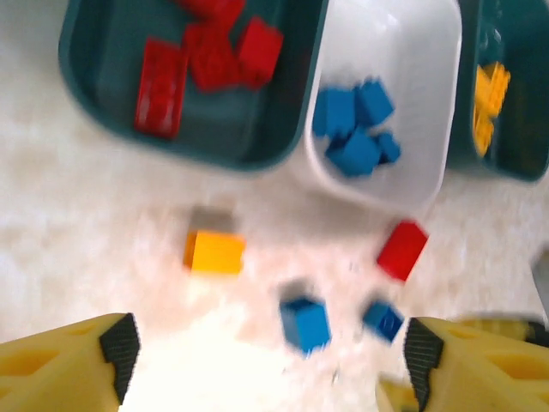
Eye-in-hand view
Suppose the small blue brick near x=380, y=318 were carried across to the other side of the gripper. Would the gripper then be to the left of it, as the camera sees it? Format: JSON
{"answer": "no"}
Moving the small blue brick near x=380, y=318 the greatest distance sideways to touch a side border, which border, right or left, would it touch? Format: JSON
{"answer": "left"}
